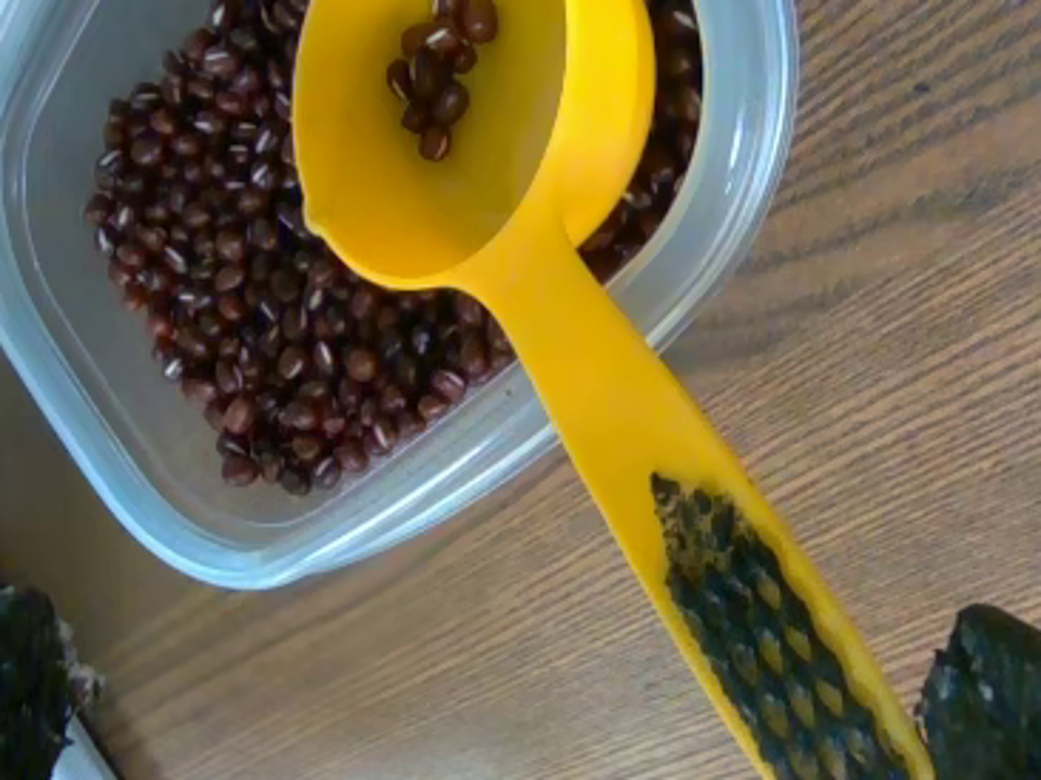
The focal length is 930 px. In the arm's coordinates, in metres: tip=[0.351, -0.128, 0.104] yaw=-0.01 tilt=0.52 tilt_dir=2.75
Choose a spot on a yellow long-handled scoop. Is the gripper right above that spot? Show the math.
Yellow long-handled scoop: pixel (709, 533)
Going straight down, the gripper lands at: (610, 531)
Offset right in the image ≈ 0.013 m
Offset up in the image ≈ 0.004 m
Image right, in the arm's axes = (cos(yaw), sin(yaw)) = (cos(-0.01), sin(-0.01)) = (1.000, -0.010)
Image up, in the arm's axes = (-sin(yaw), cos(yaw)) = (0.010, 1.000)
Move = offset right × image right + offset up × image up = 0.013 × (1.000, -0.010) + 0.004 × (0.010, 1.000) = (0.013, 0.004) m
New position = tip + move = (0.351, -0.128) + (0.013, 0.004) = (0.364, -0.124) m
Distance to move = √(0.013² + 0.004²) = 0.014 m
Lined up (within 0.02 m)? 0.014 < 0.02, so yes
